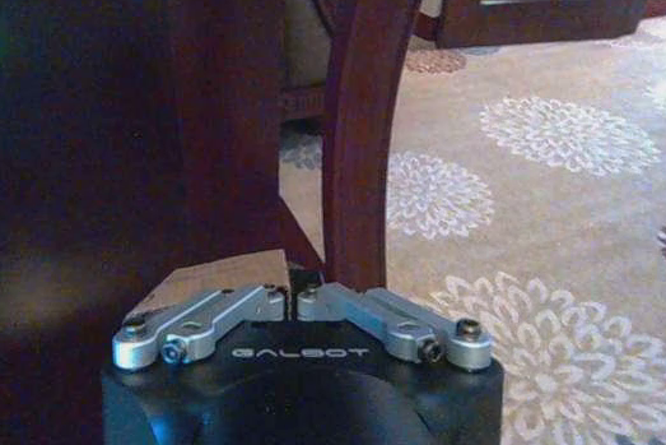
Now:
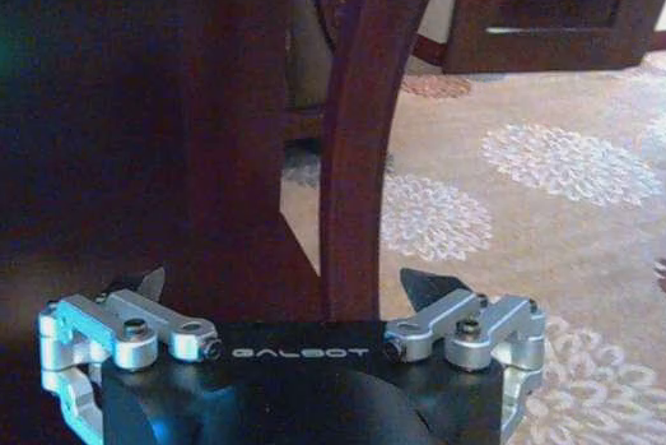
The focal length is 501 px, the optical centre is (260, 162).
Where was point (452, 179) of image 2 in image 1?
[451, 155]
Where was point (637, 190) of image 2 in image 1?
[636, 159]
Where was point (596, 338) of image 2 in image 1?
[602, 310]
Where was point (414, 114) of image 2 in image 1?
[410, 90]
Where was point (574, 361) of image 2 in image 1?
[581, 334]
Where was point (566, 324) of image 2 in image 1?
[571, 297]
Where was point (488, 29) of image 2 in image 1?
[482, 1]
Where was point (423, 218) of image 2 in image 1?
[423, 196]
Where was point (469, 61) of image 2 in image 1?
[463, 35]
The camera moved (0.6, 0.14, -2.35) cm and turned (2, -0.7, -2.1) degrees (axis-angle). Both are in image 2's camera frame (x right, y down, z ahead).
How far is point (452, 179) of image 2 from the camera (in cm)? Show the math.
Same point in image 1: (451, 155)
Lens distortion: small
With the camera's turn undone = (451, 155) rotated by (-2, 0.7, 2.1) degrees = (458, 180)
Shift in x = 458 - 452 = 6 px, too small to triangulate
Estimated depth ≈ 129.2 cm
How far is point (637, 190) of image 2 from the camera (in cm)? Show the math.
Same point in image 1: (636, 159)
Lens distortion: small
With the camera's turn undone = (636, 159) rotated by (-2, 0.7, 2.1) degrees = (646, 191)
Shift in x = 646 - 637 = 9 px, too small to triangulate
Estimated depth ≈ 126.4 cm
